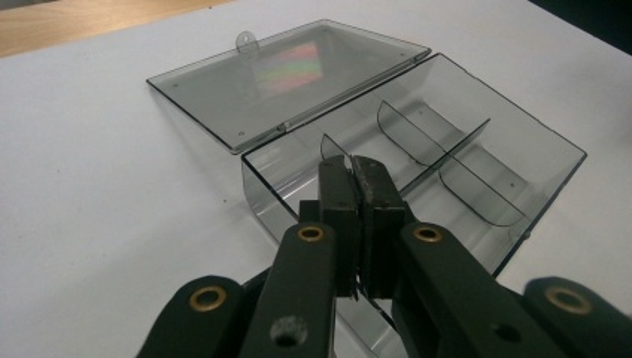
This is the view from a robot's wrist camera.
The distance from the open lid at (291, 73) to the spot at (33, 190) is 19.3 centimeters.
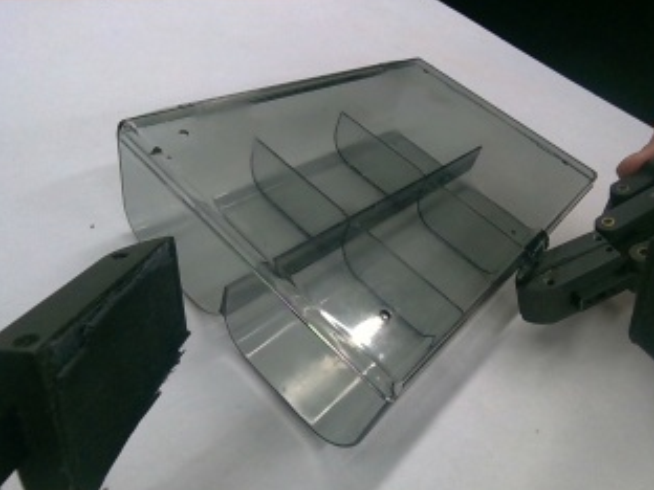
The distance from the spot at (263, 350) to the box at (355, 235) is 6.4 centimeters.
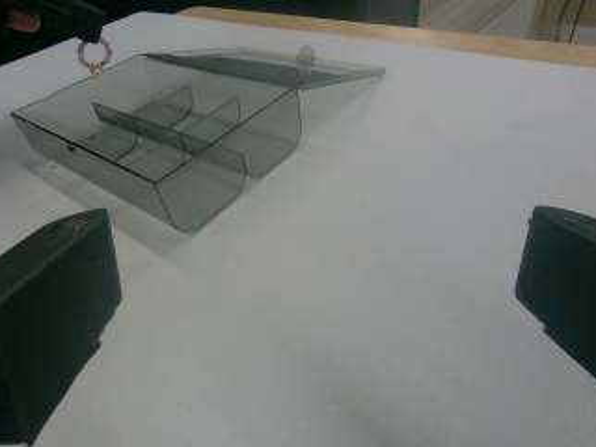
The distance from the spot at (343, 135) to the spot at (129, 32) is 44.2 centimeters.
